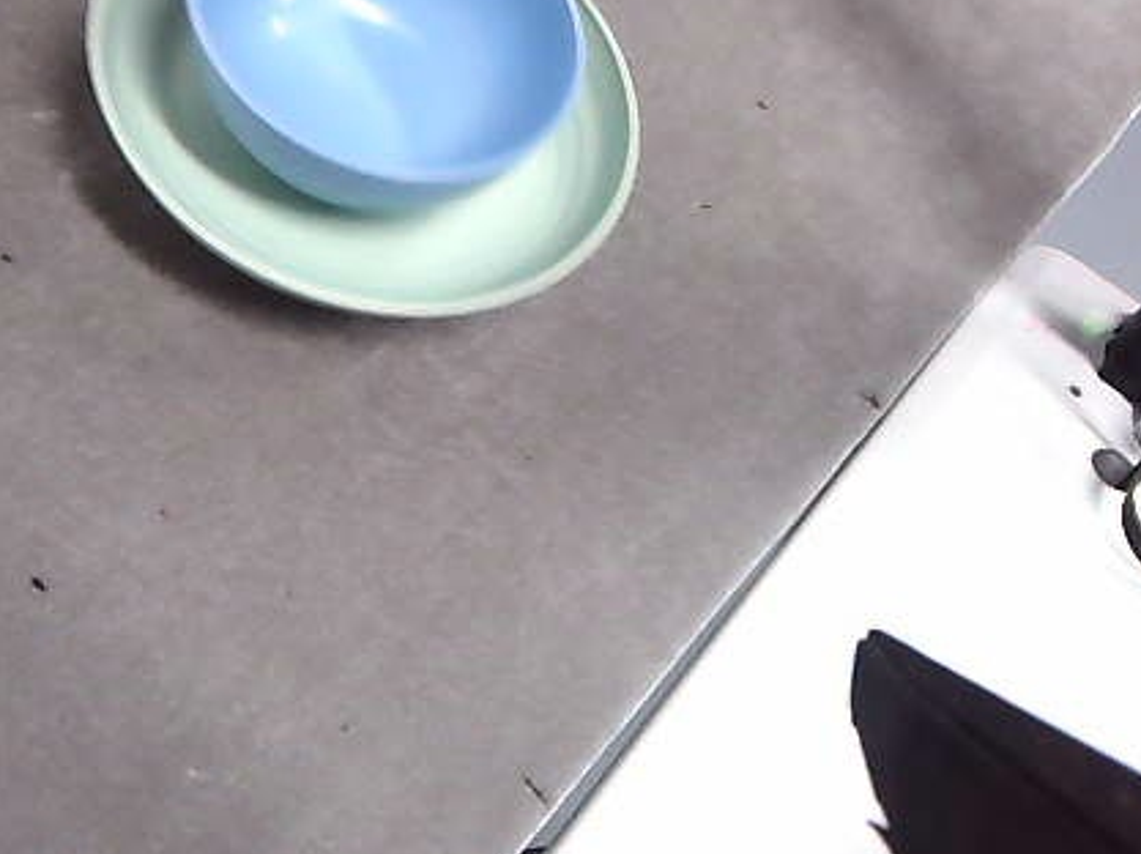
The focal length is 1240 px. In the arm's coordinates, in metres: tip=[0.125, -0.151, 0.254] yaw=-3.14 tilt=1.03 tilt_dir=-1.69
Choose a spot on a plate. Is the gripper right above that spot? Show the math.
Plate: pixel (482, 250)
Spot straight below the gripper: below the picture
Error right in the picture ≈ 0.074 m
Error up in the picture ≈ 0.275 m
Picture right, in the arm's axes = (cos(yaw), sin(yaw)) = (cos(-3.14), sin(-3.14)) = (-1.000, -0.002)
Picture up, in the arm's axes = (-sin(yaw), cos(yaw)) = (0.002, -1.000)
Move = error right × picture right + error up × picture up = 0.074 × (-1.000, -0.002) + 0.275 × (0.002, -1.000) = (-0.073, -0.275) m
Target = tip + move = (0.125, -0.151) + (-0.073, -0.275) = (0.052, -0.426) m
Length of the move = √((-0.073)² + (-0.275)²) = 0.285 m
Lined up (within 0.02 m)? 0.285 ≥ 0.02, so no
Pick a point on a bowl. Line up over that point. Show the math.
Bowl: pixel (387, 28)
Spot straight below the gripper: below the picture
Error right in the picture ≈ 0.033 m
Error up in the picture ≈ 0.372 m
Picture right, in the arm's axes = (cos(yaw), sin(yaw)) = (cos(-3.14), sin(-3.14)) = (-1.000, -0.002)
Picture up, in the arm's axes = (-sin(yaw), cos(yaw)) = (0.002, -1.000)
Move = error right × picture right + error up × picture up = 0.033 × (-1.000, -0.002) + 0.372 × (0.002, -1.000) = (-0.032, -0.372) m
Target = tip + move = (0.125, -0.151) + (-0.032, -0.372) = (0.093, -0.523) m
Length of the move = √((-0.032)² + (-0.372)²) = 0.373 m
Lined up before the move (within 0.02 m)? 0.373 ≥ 0.02, so no
